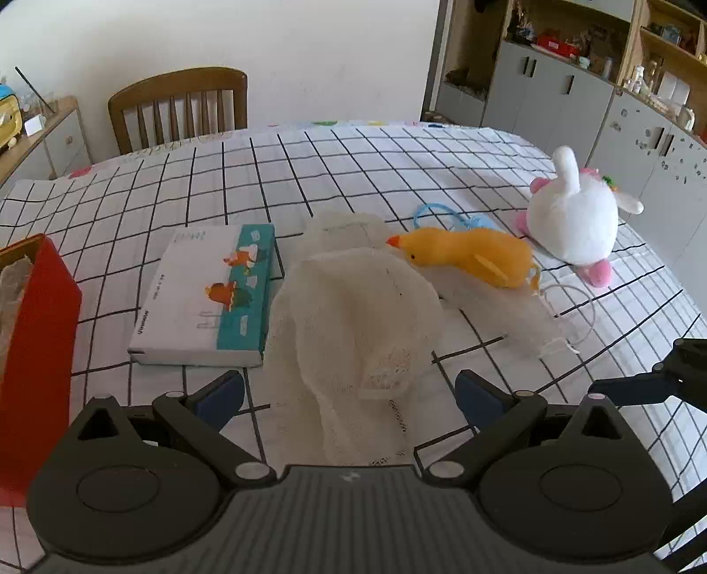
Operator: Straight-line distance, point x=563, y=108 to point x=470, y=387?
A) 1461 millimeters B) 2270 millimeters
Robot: B
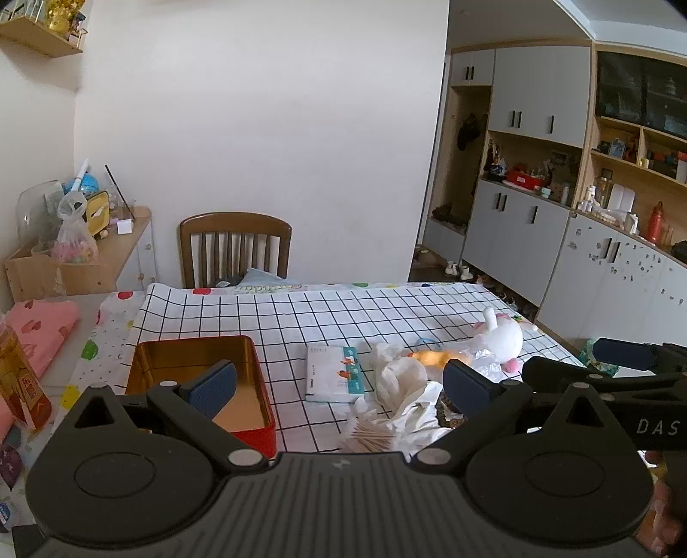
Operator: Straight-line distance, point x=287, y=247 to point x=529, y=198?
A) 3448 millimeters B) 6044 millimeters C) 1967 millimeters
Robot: C
